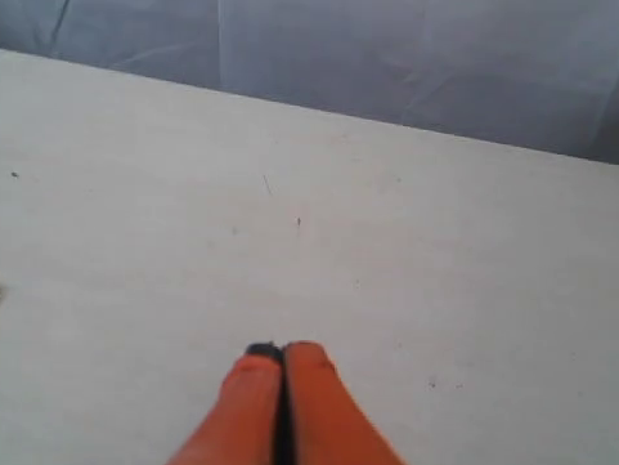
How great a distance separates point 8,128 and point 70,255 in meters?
0.190

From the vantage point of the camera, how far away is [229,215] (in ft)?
1.841

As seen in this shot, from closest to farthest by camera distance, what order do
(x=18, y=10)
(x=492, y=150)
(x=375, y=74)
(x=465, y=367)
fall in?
(x=465, y=367) → (x=492, y=150) → (x=375, y=74) → (x=18, y=10)

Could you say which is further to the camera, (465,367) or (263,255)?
(263,255)

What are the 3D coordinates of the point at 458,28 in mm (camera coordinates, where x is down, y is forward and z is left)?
(-227, 712, -166)

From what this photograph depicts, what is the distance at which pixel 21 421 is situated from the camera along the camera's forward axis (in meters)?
0.406

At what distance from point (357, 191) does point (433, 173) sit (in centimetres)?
8.6

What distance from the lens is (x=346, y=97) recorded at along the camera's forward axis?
80.9 cm

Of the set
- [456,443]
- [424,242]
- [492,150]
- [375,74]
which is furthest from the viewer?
[375,74]

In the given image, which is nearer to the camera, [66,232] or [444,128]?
[66,232]

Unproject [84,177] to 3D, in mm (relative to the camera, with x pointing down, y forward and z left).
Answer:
(-51, 576, 207)

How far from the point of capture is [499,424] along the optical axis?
443 millimetres

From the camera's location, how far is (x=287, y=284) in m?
0.512

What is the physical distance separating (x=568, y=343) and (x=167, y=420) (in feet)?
1.002

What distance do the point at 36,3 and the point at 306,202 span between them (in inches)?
20.16

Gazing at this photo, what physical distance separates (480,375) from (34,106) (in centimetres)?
50.0

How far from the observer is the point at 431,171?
0.638 meters

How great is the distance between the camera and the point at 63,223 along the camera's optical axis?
21.00 inches

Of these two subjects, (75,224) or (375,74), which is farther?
(375,74)

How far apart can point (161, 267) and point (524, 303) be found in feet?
0.970

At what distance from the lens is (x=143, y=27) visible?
0.813 metres

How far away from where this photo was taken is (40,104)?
0.647m

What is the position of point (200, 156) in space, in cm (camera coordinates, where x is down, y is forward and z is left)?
(-7.4, 61.7, 10.7)
